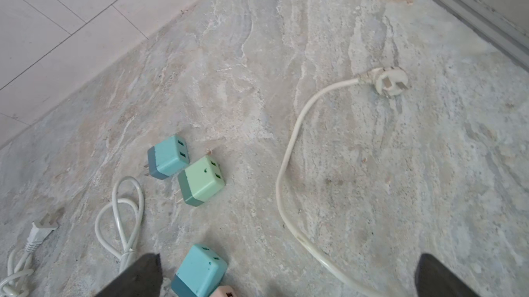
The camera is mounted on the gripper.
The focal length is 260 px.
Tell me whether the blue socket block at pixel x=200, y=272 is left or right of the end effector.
left

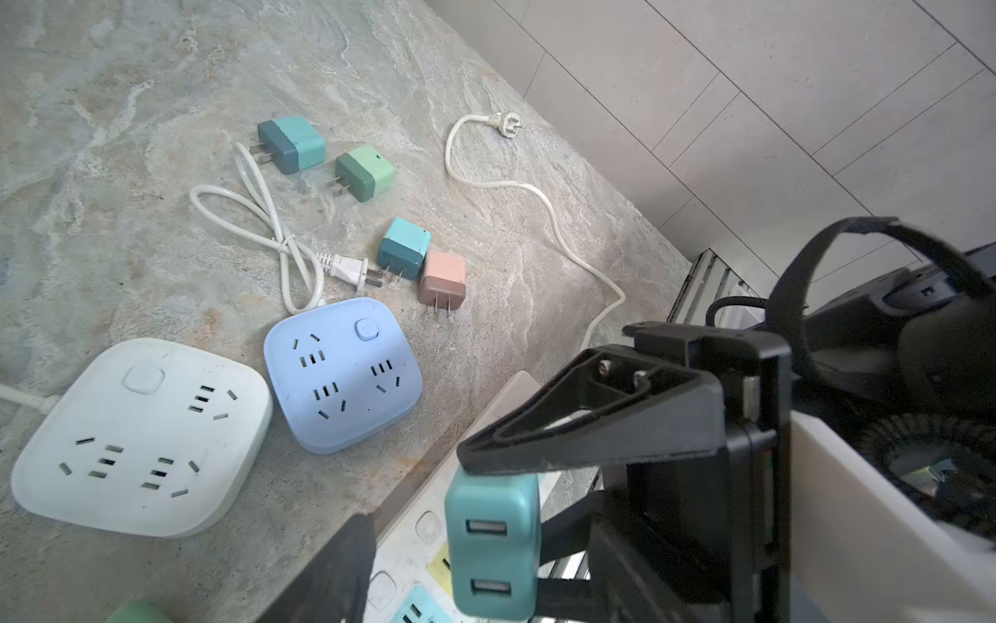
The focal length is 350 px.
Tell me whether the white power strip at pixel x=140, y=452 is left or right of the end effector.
left

